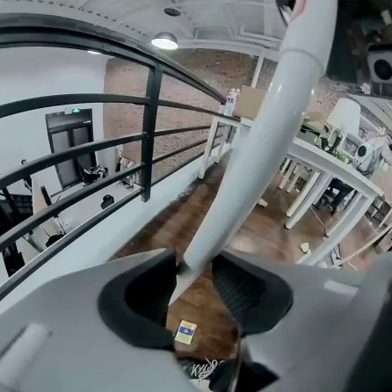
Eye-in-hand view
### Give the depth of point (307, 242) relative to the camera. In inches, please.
41.6

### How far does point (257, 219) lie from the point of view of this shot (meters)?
1.194

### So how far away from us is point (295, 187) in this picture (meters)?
2.104

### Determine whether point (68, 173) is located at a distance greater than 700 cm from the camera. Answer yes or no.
no

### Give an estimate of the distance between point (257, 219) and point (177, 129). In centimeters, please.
104.3

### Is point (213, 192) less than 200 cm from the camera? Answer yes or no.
yes

